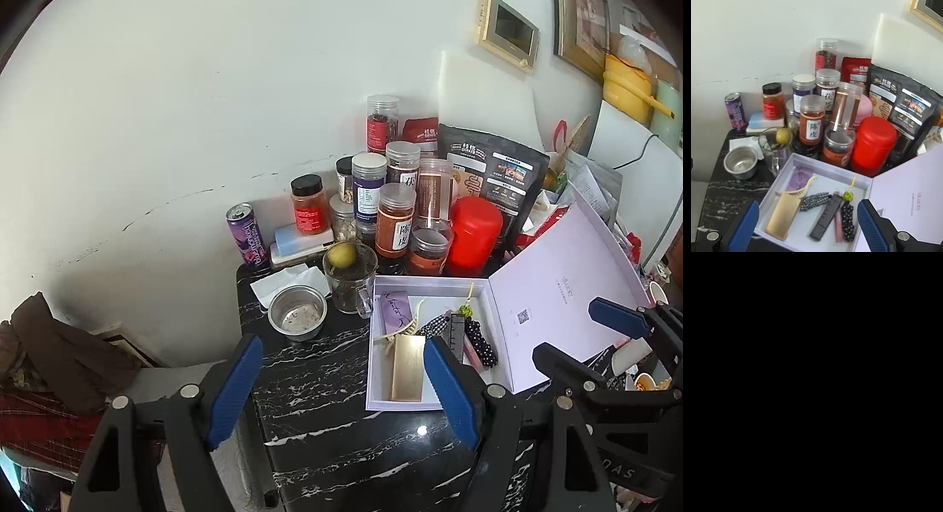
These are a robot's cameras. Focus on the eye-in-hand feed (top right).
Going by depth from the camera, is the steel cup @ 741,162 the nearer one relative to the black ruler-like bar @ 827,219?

no

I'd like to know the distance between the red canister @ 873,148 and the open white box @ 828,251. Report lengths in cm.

26.2

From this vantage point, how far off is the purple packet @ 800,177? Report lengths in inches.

16.9

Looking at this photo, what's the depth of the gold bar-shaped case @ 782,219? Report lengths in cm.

31.0

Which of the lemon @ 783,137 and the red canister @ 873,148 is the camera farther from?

lemon

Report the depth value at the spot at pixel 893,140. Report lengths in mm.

384

